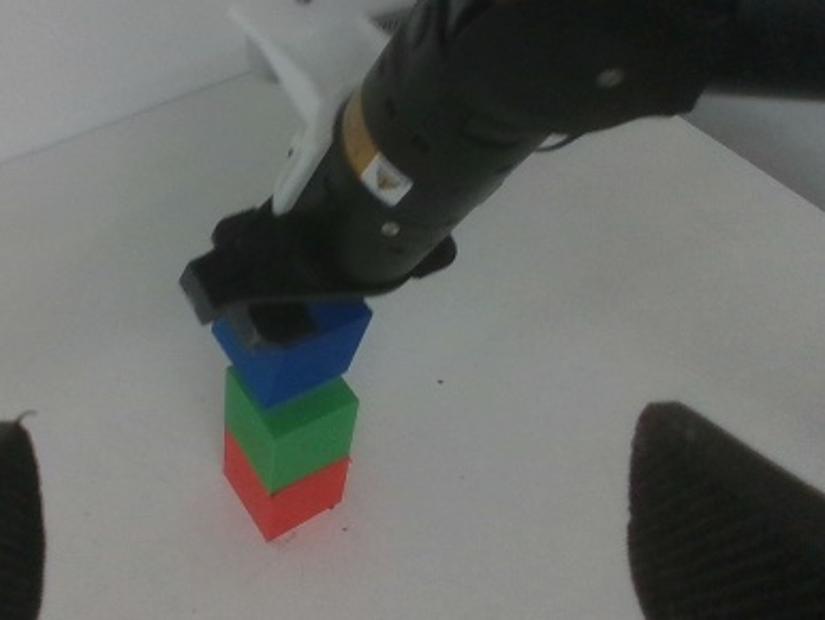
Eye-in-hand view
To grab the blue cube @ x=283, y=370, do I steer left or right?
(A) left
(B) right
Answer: (A)
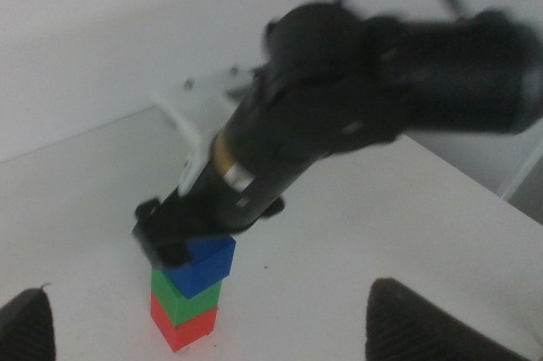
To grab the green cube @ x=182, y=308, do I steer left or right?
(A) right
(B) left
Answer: (B)
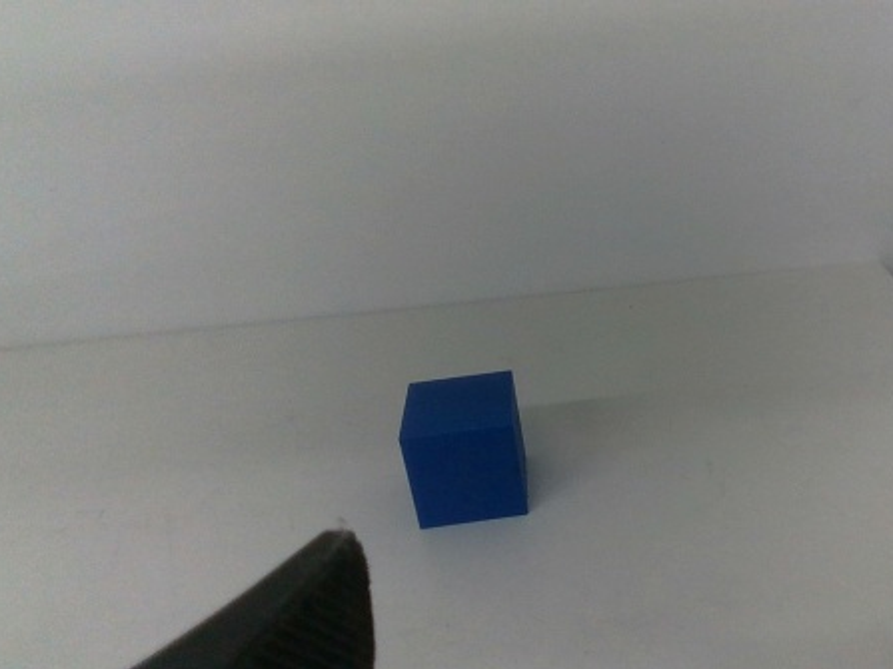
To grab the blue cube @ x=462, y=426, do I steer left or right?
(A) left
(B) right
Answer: (A)
